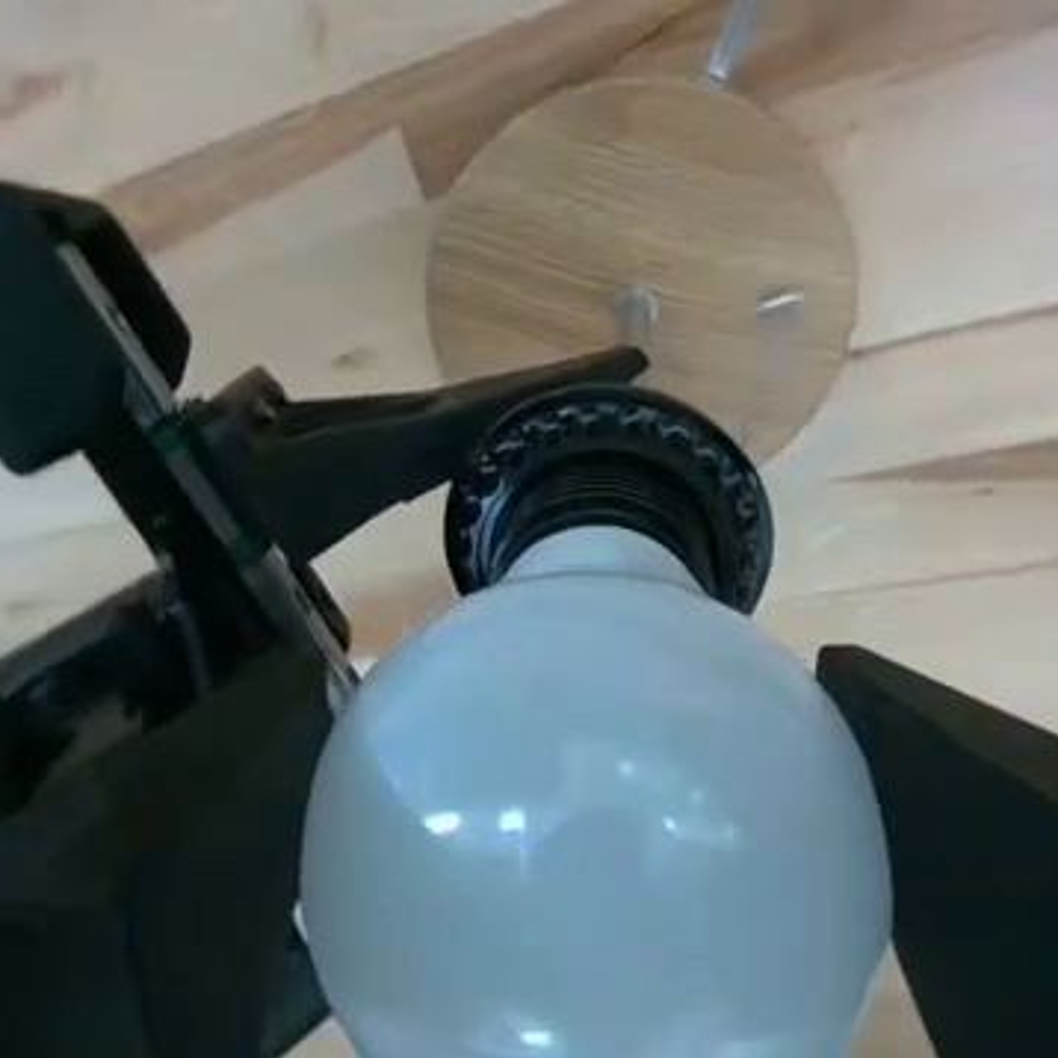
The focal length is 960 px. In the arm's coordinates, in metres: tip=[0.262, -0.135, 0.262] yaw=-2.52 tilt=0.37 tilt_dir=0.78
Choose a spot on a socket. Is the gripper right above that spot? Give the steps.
Socket: pixel (607, 506)
Going straight down, the gripper lands at: (808, 306)
Gap right in the picture ~ -0.012 m
Gap up in the picture ~ 0.006 m (measured parallel to the ground, though from here the point appears below the landing spot)
Picture right, in the arm's axes = (cos(yaw), sin(yaw)) = (cos(-2.52), sin(-2.52)) = (-0.813, -0.582)
Picture up, in the arm's axes = (-sin(yaw), cos(yaw)) = (0.582, -0.813)
Move = gap right * picture right + gap up * picture up = -0.012 * (-0.813, -0.582) + 0.006 * (0.582, -0.813) = (0.013, 0.002) m
Target = tip + move = (0.262, -0.135) + (0.013, 0.002) = (0.275, -0.133) m
Distance to move = sqrt(0.013**2 + 0.002**2) = 0.013 m
Lined up (within 0.02 m)? 0.013 < 0.02, so yes
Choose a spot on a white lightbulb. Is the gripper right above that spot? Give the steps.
White lightbulb: pixel (592, 828)
Going straight down, the gripper lands at: (808, 306)
Gap right in the picture ~ 0.006 m (measured parallel to the ground, though from here the point appears left of the landing spot)
Gap up in the picture ~ 0.005 m (measured parallel to the ground, though from here the point appears below the landing spot)
Picture right, in the arm's axes = (cos(yaw), sin(yaw)) = (cos(-2.52), sin(-2.52)) = (-0.813, -0.582)
Picture up, in the arm's axes = (-sin(yaw), cos(yaw)) = (0.582, -0.813)
Move = gap right * picture right + gap up * picture up = 0.006 * (-0.813, -0.582) + 0.005 * (0.582, -0.813) = (-0.002, -0.008) m
Target = tip + move = (0.262, -0.135) + (-0.002, -0.008) = (0.260, -0.143) m
Distance to move = sqrt((-0.002)**2 + (-0.008)**2) = 0.008 m
Lined up (within 0.02 m)? 0.008 < 0.02, so yes
